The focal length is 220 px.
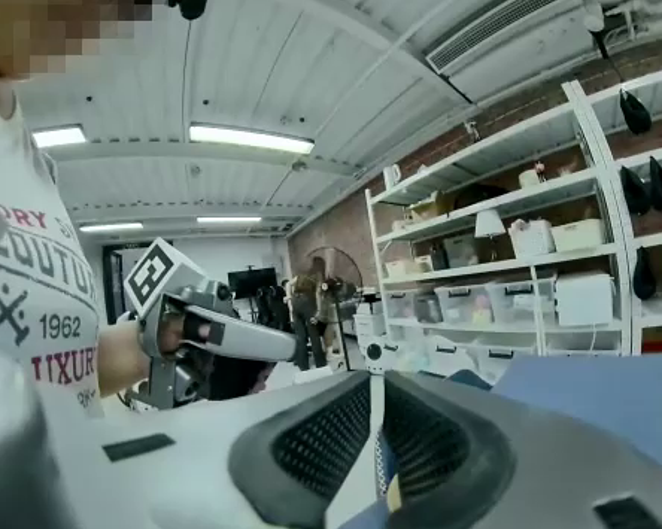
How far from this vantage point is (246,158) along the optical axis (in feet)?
8.407

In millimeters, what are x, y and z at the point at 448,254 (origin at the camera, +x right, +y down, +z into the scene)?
(872, -76, 1534)

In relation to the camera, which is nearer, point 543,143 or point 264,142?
point 543,143

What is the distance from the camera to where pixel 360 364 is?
2.682 m

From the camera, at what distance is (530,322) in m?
0.993

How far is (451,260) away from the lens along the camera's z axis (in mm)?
1517

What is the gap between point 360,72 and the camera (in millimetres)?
1590

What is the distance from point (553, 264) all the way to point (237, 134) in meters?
2.827

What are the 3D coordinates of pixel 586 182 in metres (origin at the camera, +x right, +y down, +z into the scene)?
(1.388, -0.466, 0.703)

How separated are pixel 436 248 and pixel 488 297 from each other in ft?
1.843

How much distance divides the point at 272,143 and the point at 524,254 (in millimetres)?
2277

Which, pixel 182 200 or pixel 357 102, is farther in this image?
pixel 182 200

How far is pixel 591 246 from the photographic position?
65.1cm

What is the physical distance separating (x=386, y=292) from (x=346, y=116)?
6.349ft

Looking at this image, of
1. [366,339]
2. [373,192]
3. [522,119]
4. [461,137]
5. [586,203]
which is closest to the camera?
[586,203]

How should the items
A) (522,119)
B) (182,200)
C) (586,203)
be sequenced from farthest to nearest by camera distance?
(182,200) > (522,119) > (586,203)

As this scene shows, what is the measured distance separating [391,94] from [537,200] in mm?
1694

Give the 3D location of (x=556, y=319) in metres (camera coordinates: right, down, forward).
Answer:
(1.198, 0.322, 0.823)

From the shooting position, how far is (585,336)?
0.713 m

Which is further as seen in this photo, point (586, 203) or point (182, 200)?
point (182, 200)

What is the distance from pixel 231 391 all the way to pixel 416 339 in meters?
1.886

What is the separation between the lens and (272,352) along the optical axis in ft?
0.638

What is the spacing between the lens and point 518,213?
4.568ft
